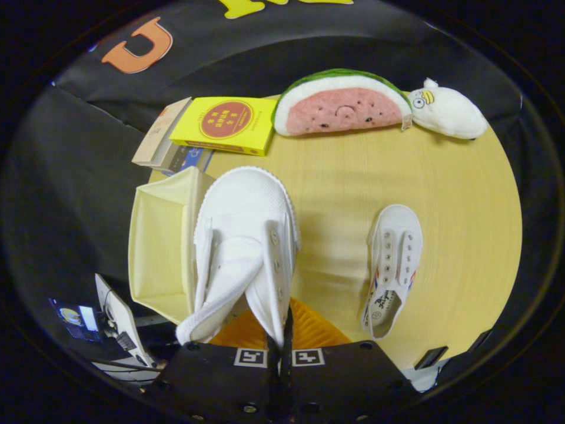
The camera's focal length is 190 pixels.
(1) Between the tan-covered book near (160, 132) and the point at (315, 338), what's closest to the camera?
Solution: The point at (315, 338) is the nearer one.
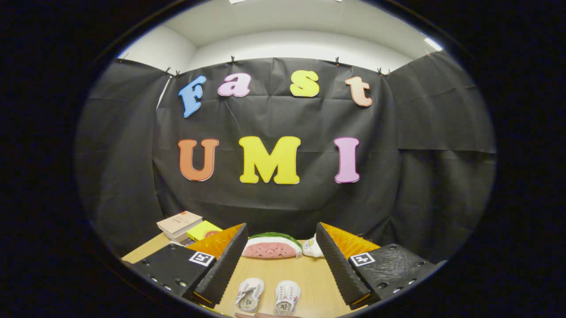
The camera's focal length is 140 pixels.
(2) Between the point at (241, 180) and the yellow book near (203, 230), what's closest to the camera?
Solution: The yellow book near (203, 230) is the nearer one.
